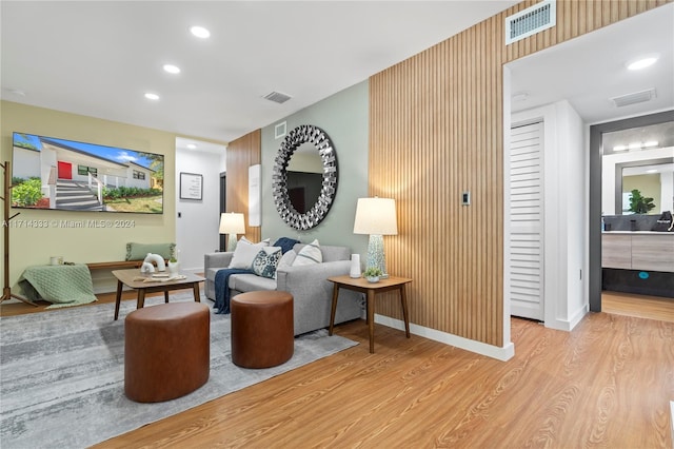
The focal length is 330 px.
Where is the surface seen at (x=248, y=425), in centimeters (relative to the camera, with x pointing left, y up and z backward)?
(47, -105, -172)

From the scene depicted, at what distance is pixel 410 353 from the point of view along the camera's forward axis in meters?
2.67

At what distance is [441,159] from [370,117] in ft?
3.49

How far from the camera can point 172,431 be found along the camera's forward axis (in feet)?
5.45

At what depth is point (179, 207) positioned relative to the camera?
22.7 feet

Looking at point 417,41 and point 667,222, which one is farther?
point 667,222

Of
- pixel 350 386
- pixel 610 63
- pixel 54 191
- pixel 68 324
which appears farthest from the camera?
pixel 54 191

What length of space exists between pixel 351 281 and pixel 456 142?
152cm

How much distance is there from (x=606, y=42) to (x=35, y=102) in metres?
6.33

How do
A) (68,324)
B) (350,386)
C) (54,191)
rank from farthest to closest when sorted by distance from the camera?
(54,191), (68,324), (350,386)

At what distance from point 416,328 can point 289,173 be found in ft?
9.04

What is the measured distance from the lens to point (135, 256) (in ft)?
17.2

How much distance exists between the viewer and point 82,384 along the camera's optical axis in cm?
214

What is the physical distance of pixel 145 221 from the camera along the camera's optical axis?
18.0ft

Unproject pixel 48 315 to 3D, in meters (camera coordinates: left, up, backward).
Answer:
(3.29, -1.04, -3.75)

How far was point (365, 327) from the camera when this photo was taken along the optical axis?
336 centimetres

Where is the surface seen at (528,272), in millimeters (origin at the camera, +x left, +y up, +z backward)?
(-2122, -532, -3637)

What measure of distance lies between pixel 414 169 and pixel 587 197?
247 cm

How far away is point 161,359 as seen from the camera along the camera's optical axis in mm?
1917

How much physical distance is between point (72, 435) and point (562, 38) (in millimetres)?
3700

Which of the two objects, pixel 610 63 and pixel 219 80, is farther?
pixel 219 80

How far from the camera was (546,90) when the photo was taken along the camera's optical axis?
311 cm
